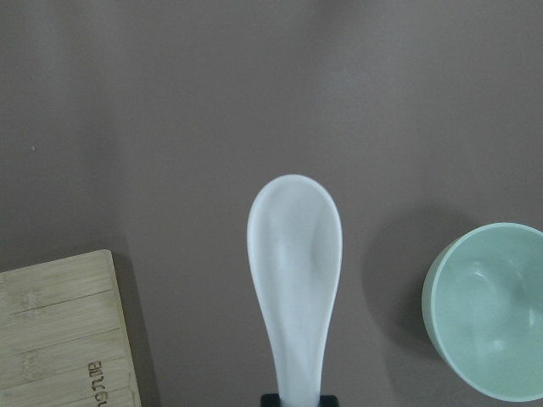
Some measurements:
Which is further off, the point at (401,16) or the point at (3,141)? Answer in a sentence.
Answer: Of the point at (401,16) and the point at (3,141), the one with the larger depth is the point at (401,16).
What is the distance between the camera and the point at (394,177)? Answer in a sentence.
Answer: The estimated depth of the point at (394,177) from the camera is 369 mm.
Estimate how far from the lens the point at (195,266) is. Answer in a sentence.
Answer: The z-distance from the camera to the point at (195,266) is 338 mm.
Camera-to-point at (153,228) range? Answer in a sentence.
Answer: The point at (153,228) has a depth from the camera of 340 mm.
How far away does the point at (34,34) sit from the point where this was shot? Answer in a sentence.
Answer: The distance between the lens and the point at (34,34) is 357 mm.
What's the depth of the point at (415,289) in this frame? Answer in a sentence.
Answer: The image puts the point at (415,289) at a depth of 352 mm.
